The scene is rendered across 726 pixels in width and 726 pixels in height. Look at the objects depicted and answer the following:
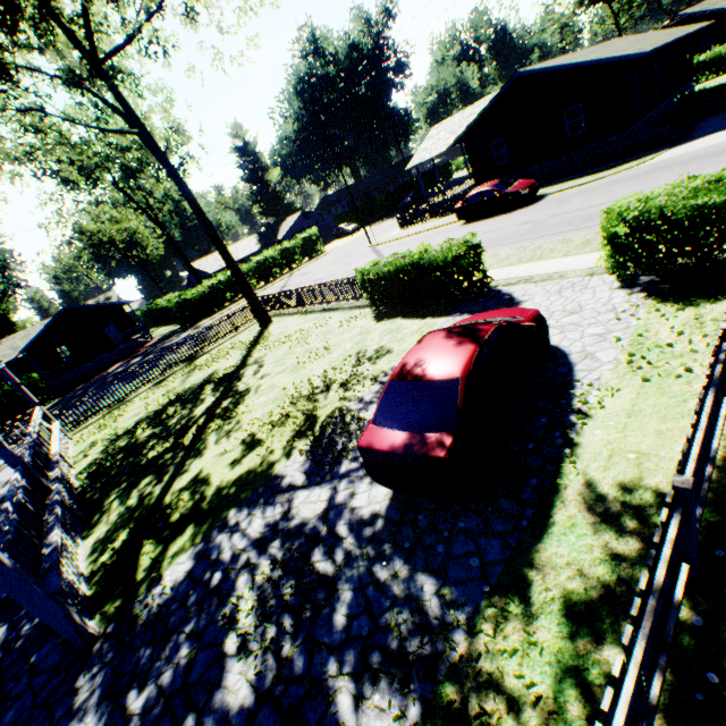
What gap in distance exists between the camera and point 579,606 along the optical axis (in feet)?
11.8

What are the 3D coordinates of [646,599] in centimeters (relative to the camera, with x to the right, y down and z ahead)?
(194, 162, 248)

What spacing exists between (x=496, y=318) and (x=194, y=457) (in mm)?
8639

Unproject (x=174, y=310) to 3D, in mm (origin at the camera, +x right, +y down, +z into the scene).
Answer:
(-18943, -5290, 36406)

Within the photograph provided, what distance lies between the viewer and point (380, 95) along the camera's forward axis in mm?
59125

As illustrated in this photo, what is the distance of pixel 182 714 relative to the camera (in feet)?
14.0

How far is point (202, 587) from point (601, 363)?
25.5ft

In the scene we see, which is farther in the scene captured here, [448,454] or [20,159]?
[20,159]

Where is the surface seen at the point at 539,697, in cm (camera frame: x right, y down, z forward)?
(152, 287, 312)

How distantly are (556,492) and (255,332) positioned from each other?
18.9m

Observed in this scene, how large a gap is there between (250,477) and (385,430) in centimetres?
421

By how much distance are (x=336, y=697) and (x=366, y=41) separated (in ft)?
269

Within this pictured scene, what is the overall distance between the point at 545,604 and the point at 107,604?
7.18 meters

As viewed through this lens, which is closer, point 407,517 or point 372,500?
point 407,517

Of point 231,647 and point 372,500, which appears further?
point 372,500

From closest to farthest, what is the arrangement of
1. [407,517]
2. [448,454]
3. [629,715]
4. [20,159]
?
[629,715]
[448,454]
[407,517]
[20,159]

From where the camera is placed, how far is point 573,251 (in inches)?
448

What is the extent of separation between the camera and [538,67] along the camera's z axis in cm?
2255

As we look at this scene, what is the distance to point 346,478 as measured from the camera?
668 centimetres

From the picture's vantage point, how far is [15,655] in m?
6.27

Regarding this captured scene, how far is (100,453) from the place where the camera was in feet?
45.5

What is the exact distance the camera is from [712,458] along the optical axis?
3.97 meters

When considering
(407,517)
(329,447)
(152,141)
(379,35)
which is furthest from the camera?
(379,35)
